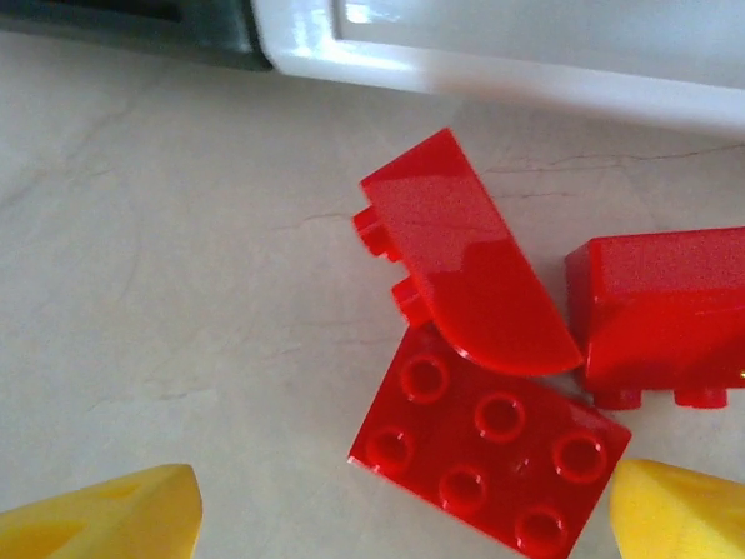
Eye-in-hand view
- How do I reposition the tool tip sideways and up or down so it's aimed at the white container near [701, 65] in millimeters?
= 45 right; 72 up
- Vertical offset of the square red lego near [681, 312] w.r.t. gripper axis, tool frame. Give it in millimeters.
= 35 up
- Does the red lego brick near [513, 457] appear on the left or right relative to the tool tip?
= right
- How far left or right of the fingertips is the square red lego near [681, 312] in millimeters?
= 46 right
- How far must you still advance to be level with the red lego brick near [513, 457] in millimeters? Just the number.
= 5
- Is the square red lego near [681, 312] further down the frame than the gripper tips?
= no
